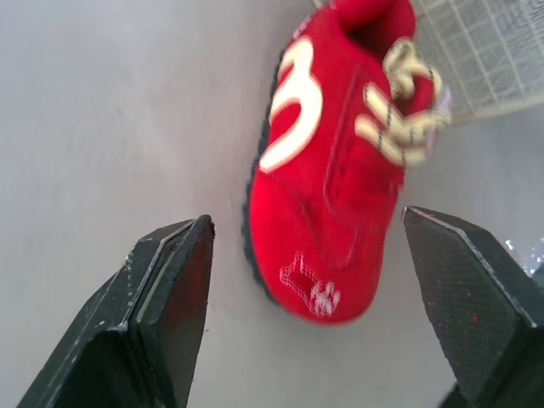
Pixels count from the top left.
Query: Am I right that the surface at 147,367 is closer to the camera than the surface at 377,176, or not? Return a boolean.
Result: True
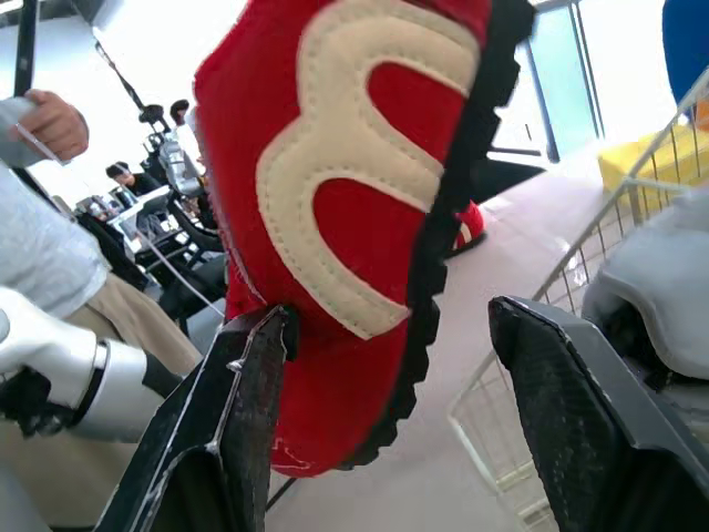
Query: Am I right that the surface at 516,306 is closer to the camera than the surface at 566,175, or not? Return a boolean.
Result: True
